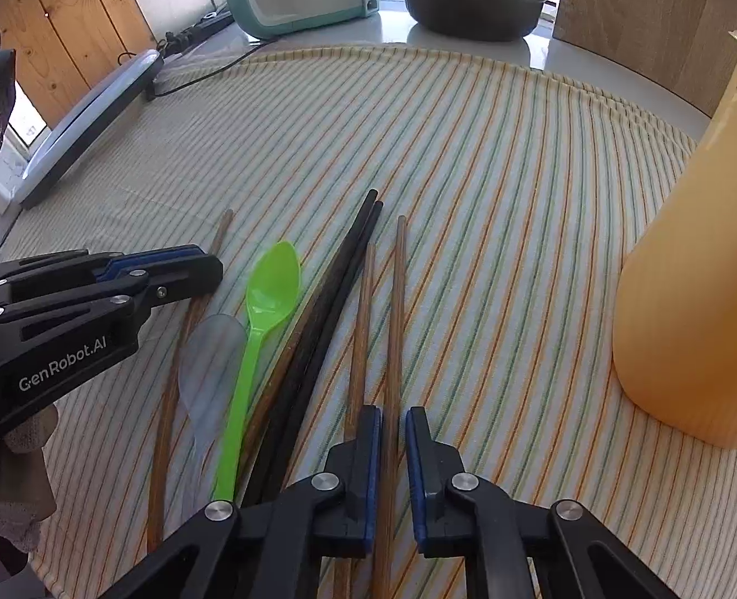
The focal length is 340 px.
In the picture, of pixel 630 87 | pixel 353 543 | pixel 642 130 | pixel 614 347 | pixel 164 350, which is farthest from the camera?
pixel 630 87

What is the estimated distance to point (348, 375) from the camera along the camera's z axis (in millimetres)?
133

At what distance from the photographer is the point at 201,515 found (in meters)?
0.060

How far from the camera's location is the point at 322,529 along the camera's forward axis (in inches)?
2.48

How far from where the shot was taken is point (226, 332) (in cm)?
14.5

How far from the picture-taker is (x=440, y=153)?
0.182m

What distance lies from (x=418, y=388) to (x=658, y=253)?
111mm

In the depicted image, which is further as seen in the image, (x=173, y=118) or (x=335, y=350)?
(x=173, y=118)

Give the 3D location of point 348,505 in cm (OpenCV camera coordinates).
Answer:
(-0.5, 4.8, 7.0)

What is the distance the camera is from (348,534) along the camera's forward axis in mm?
62

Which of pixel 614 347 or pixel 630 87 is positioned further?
pixel 630 87

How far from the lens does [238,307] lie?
15.2 cm

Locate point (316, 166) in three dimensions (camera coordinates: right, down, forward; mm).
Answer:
(-30, -77, 186)

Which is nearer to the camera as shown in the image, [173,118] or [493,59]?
[493,59]

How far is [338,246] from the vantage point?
0.160 metres

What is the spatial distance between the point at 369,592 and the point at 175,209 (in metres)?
0.228

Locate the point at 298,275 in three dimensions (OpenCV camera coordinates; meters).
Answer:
(-0.031, -0.011, 0.150)

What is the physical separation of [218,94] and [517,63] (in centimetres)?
27.5

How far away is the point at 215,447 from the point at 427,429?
90 millimetres

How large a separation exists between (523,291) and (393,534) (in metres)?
0.114

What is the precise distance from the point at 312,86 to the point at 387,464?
0.861 ft

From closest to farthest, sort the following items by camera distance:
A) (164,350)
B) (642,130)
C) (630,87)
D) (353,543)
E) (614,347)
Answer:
(353,543), (614,347), (164,350), (642,130), (630,87)

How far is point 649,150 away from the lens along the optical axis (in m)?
0.178
